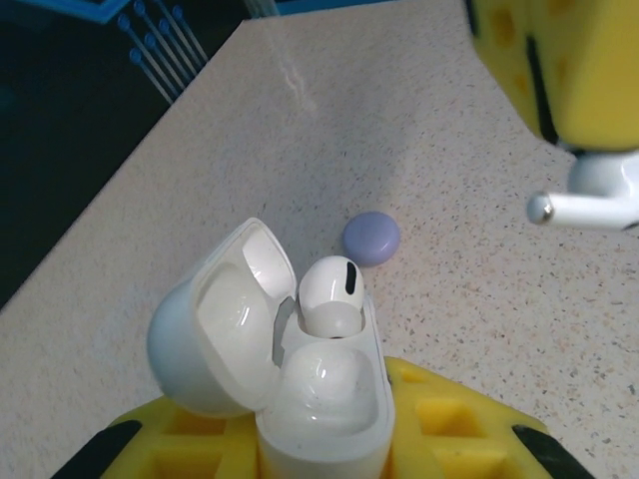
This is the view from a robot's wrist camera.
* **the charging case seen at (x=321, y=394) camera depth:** 2.6 inches.
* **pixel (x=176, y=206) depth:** 18.4 inches.
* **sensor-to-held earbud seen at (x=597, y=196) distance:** 2.9 inches.
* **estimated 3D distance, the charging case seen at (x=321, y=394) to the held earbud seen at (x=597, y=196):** 2.5 inches.
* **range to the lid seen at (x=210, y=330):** 2.3 inches.
